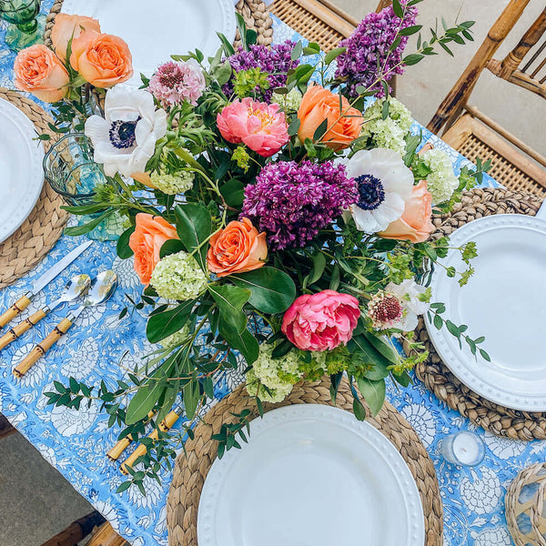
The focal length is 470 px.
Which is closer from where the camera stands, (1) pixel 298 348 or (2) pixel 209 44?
(1) pixel 298 348

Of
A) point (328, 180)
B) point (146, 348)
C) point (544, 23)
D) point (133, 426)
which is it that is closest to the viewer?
point (328, 180)

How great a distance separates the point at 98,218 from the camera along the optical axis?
0.56 meters

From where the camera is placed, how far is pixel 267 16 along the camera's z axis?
0.96m

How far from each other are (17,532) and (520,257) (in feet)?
5.76

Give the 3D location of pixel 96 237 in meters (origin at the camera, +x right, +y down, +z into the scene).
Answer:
(-0.31, -0.06, 0.83)

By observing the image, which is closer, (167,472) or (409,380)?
(409,380)

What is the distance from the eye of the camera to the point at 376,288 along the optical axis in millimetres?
526

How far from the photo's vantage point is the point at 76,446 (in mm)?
791

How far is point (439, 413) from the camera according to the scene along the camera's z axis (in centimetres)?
82

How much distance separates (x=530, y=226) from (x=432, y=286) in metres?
0.21

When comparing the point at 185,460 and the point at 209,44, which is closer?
the point at 185,460

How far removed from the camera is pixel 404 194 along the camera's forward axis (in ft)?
1.60

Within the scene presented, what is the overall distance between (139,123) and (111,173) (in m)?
0.07

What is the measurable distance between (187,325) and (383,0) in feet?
3.27

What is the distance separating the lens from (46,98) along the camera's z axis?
0.64 m

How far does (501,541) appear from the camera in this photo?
0.77 metres

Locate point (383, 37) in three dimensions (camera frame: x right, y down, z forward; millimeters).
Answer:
(117, -248, 494)

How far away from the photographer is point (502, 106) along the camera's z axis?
2.08 metres

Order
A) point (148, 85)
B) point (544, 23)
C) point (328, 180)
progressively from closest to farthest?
point (328, 180) < point (148, 85) < point (544, 23)

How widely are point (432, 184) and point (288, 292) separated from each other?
219 millimetres

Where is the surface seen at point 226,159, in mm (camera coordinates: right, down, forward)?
(-55, -132, 547)

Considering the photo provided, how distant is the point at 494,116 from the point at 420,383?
1.67m
